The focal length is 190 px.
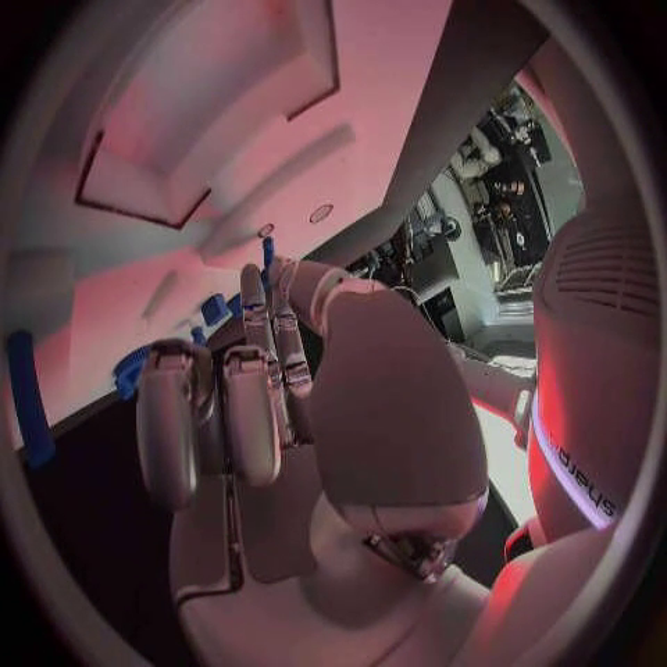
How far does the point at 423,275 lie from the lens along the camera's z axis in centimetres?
136.7

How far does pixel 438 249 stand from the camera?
1.299 meters

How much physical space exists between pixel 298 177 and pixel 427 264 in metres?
1.535

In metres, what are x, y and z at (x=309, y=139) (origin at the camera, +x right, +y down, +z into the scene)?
(-0.010, -0.075, 0.072)

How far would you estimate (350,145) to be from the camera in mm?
92

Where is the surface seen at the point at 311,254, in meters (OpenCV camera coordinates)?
(-0.026, -0.090, 0.262)

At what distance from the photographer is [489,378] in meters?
0.347

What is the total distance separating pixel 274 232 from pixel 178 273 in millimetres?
72

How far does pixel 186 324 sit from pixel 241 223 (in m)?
0.128

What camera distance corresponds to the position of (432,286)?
1360 millimetres

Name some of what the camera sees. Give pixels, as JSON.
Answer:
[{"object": "thin blue peg", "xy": [267, 253]}, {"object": "board", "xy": [389, 84]}]

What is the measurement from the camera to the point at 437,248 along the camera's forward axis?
130.3 cm

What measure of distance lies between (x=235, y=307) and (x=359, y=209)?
168mm

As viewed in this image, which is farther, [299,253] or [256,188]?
[299,253]

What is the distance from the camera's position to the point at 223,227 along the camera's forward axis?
0.295 ft

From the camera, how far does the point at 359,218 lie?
235mm

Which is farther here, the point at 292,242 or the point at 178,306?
the point at 292,242

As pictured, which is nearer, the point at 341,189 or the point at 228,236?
the point at 228,236
